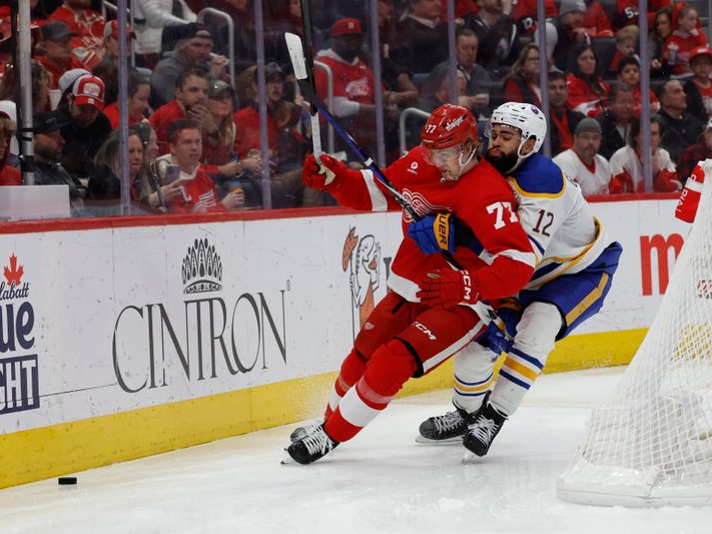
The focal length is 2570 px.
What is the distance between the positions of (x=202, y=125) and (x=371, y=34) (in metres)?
2.15

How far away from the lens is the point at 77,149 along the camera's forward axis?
30.3 ft

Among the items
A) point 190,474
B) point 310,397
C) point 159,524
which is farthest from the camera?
point 310,397

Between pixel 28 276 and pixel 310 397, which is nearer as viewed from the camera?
pixel 28 276

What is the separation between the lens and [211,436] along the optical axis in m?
9.76

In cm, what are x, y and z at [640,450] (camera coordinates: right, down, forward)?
(82, 53, 741)

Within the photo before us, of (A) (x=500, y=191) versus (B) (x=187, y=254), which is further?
(B) (x=187, y=254)

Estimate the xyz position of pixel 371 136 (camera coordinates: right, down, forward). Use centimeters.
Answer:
(7, -62, 1233)

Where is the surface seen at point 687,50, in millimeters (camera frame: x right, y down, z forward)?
(1987, -1297, 15441)

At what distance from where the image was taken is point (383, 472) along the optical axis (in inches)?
329

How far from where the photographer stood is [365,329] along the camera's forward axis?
883cm

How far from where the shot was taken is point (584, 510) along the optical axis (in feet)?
23.2

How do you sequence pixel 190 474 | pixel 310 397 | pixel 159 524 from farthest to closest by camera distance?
1. pixel 310 397
2. pixel 190 474
3. pixel 159 524

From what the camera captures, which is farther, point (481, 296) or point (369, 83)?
point (369, 83)

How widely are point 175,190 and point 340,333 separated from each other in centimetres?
153

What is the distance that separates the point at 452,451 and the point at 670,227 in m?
5.60

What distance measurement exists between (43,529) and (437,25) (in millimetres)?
6474

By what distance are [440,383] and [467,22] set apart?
6.79ft

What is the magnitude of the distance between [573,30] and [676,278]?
254 inches

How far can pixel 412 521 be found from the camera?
6.99m

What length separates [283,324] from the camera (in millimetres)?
10569

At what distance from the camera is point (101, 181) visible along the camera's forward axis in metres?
9.39

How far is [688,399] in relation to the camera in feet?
24.8
